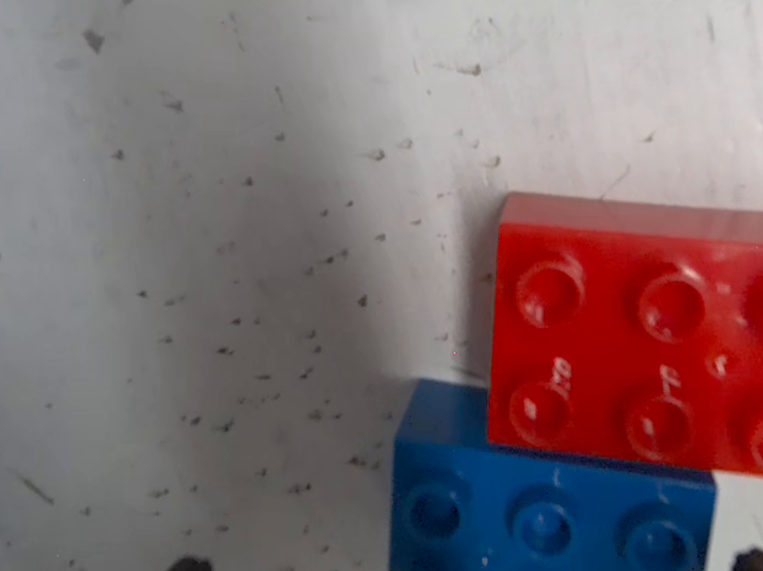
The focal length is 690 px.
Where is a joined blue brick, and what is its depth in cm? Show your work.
Location: (545, 549)
Edges: (392, 503), (704, 560)
Span in pixels = sqrt((704 - 392)^2 + (560 - 503)^2) = 317 px
Real span ≈ 4.5 cm
Depth = focal length * real span / span in pixels = 690 * 4.5 / 317 = 9.8 cm
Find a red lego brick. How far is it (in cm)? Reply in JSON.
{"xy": [668, 318], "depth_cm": 9.4}
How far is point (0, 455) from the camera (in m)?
0.140
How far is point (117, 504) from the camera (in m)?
0.138
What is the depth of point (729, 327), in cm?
9.3
